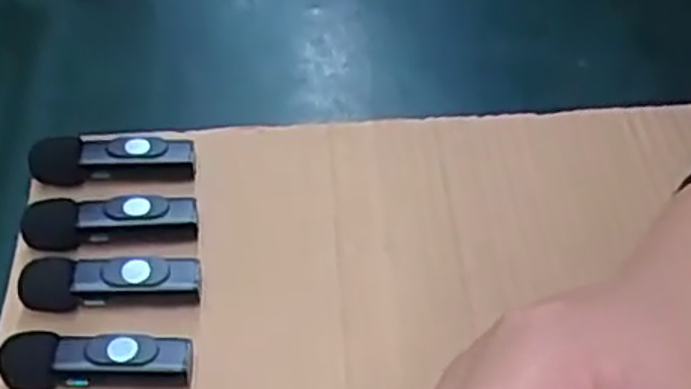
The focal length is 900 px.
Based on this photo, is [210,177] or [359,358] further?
[210,177]

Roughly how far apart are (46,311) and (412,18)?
225 mm

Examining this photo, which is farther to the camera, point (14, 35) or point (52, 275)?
point (14, 35)

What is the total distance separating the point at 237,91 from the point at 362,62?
6.2 cm

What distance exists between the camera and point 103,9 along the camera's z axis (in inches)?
17.22

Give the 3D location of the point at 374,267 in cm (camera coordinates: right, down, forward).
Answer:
(1.1, 2.8, 34.7)

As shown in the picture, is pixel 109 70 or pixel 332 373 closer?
pixel 332 373

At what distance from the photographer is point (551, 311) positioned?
19.4 cm

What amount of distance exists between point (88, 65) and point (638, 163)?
24.8 cm

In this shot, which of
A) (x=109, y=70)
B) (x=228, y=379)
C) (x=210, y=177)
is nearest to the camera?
(x=228, y=379)

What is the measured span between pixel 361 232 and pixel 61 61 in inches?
6.56

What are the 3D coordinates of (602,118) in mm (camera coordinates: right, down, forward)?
(112, -33, 389)

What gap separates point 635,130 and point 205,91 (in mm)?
189

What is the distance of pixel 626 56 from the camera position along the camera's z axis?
425mm

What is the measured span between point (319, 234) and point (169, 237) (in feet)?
0.191

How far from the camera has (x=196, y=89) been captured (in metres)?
0.400

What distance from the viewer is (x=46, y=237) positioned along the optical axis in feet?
1.107

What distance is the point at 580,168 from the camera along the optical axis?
368 mm

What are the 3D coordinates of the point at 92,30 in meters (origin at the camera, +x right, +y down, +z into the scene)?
(-0.120, -0.078, 0.425)

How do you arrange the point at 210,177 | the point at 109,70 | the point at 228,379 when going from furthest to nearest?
the point at 109,70 > the point at 210,177 > the point at 228,379

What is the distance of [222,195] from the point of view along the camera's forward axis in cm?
36.4

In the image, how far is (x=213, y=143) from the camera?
0.382 m

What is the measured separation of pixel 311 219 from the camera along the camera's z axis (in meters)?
0.362
